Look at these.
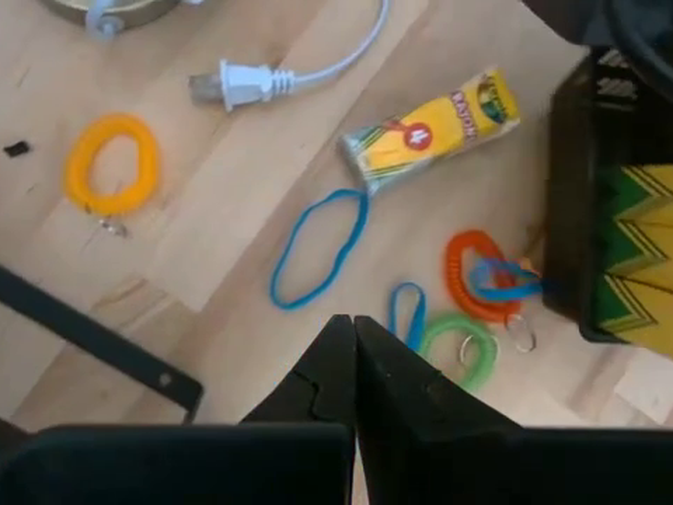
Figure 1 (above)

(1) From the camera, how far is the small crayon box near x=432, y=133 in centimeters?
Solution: 24cm or so.
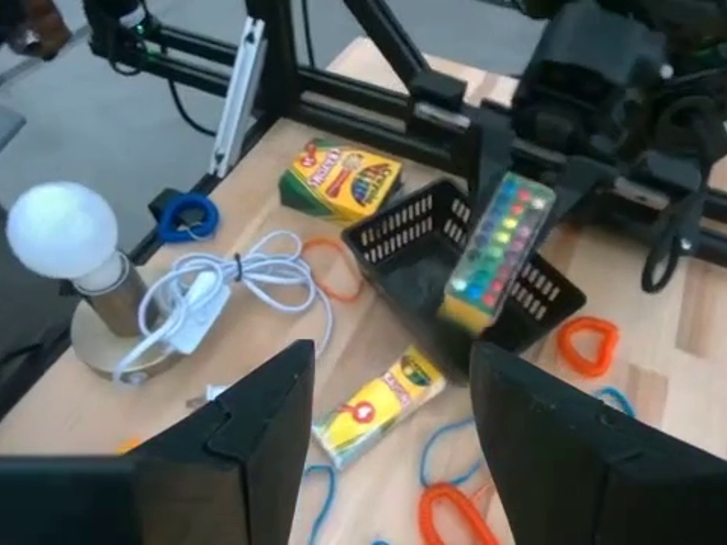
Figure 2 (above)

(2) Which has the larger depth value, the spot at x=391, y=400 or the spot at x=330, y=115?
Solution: The spot at x=330, y=115.
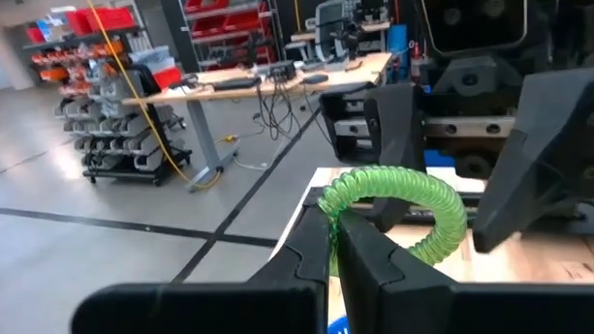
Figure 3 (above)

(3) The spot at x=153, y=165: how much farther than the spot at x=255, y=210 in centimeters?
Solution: I'd say 49cm.
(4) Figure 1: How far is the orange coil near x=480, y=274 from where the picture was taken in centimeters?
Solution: About 27cm.
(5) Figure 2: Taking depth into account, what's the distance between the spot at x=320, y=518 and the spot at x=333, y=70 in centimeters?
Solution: That's roughly 48cm.
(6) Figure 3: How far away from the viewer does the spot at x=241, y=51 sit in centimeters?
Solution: Somewhere near 264cm.
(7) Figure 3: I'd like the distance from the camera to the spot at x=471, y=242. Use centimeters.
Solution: 44cm or so.
